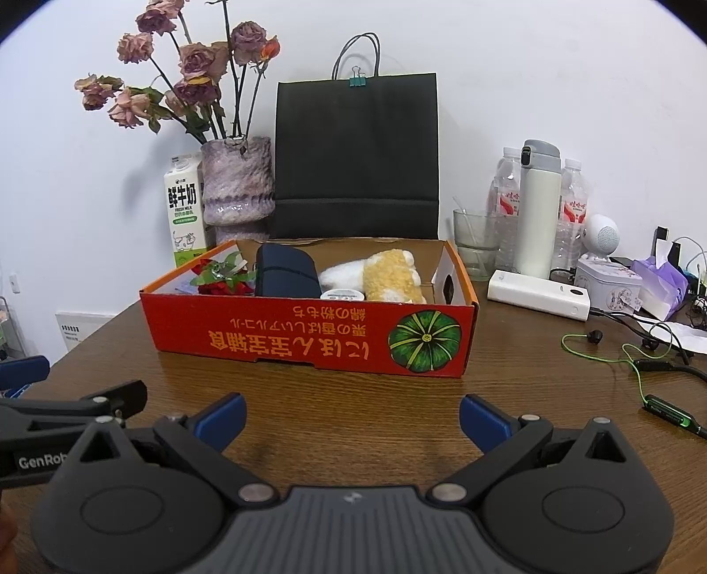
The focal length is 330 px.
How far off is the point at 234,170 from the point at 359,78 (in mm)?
245

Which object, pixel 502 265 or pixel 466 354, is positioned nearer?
pixel 466 354

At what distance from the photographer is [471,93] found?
1.518 feet

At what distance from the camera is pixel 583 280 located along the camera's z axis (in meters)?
0.41

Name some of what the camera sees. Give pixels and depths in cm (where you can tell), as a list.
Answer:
- red flower sprig (221, 278): 28.3 cm
- glass (473, 243)
- green earphone cable (639, 383)
- white power bank (539, 295): 38.6 cm
- fluffy yellow-and-white plush (389, 276): 30.9 cm
- small white round tub (342, 295)

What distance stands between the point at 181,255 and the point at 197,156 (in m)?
0.19

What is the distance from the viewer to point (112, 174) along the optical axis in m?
0.60

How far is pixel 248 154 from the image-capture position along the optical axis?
0.46 m

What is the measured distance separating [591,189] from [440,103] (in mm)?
345

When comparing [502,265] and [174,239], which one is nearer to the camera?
[502,265]

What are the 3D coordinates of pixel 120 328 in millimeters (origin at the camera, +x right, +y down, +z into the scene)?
(-331, 14, 380)

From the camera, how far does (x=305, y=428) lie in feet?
0.75

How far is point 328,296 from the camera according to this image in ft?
1.00

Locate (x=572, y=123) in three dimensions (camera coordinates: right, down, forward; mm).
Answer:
(421, -377, 446)

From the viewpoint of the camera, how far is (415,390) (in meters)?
0.26

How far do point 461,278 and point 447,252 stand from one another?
116 mm

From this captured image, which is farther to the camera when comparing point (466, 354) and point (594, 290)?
point (594, 290)

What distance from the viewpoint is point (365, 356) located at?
277 millimetres
